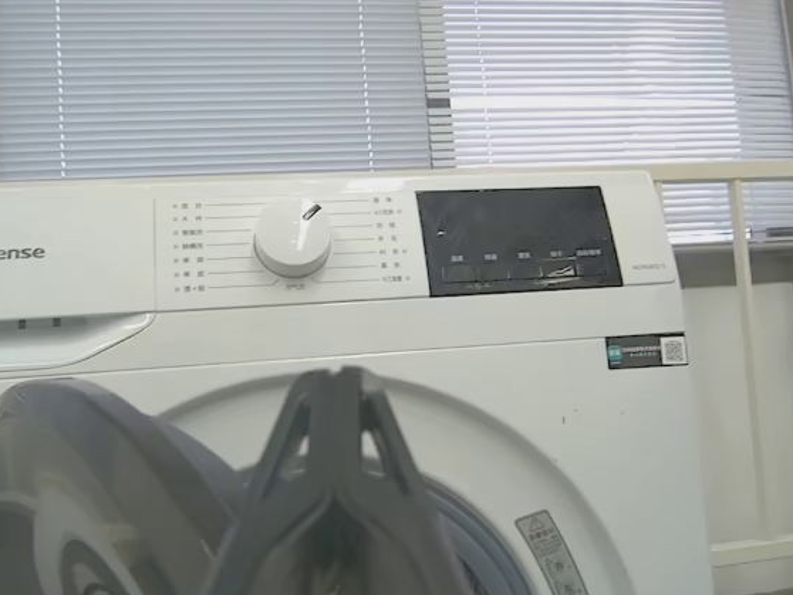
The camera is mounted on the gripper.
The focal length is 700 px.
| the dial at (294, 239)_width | 5 centimetres |
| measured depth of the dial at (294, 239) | 48 centimetres |
